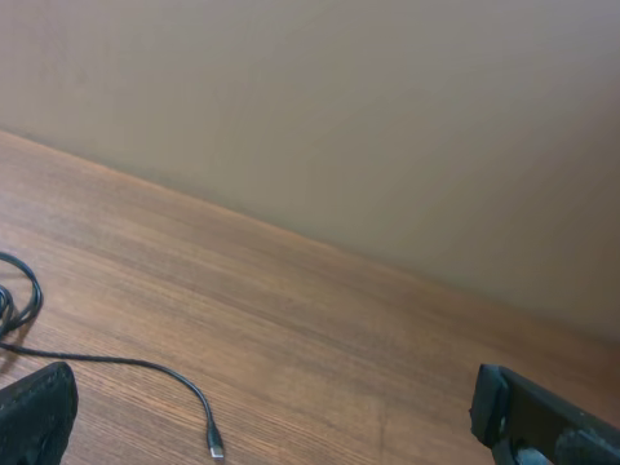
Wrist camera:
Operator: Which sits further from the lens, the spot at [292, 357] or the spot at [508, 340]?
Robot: the spot at [508, 340]
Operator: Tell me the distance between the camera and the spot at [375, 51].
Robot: 543 millimeters
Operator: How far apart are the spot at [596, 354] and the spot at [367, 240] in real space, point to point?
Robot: 339 millimeters
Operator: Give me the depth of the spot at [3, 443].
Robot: 67 millimeters
